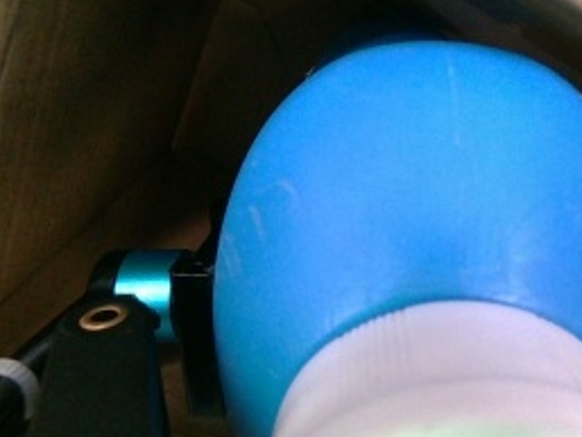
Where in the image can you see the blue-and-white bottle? column 433, row 250
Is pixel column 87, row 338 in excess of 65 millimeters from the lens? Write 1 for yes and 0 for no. 1
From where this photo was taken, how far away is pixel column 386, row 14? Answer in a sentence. It's 187 millimeters away.
